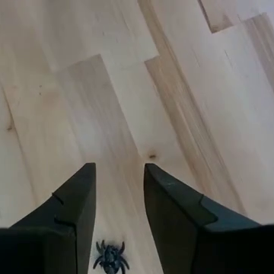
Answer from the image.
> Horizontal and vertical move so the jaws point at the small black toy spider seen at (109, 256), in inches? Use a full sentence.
Depth aside, aligning with the small black toy spider seen at (109, 256) needs a move of 0.2 inches left and 3.9 inches down.
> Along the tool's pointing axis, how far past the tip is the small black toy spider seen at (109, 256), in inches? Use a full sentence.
Projected onto the approach axis, the distance from the fingertips to the small black toy spider seen at (109, 256) comes to 2.0 inches.
